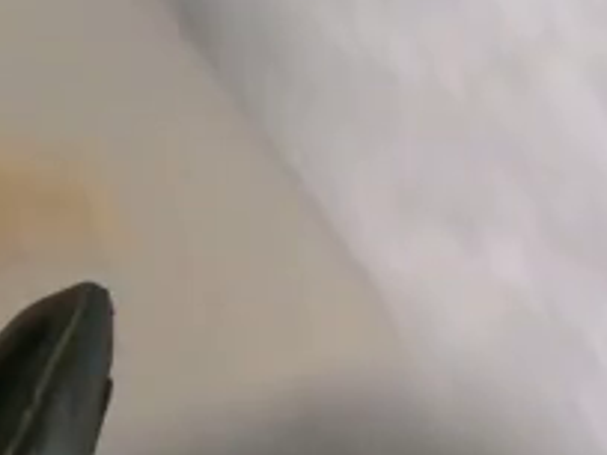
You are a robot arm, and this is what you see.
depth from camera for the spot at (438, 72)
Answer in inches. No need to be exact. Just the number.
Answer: 27
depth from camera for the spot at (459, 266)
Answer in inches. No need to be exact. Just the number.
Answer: 27
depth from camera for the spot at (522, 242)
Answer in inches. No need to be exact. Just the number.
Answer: 26
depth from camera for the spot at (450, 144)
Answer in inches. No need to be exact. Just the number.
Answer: 27
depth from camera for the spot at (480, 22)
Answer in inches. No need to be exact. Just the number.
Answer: 27
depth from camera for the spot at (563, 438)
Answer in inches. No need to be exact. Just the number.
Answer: 26
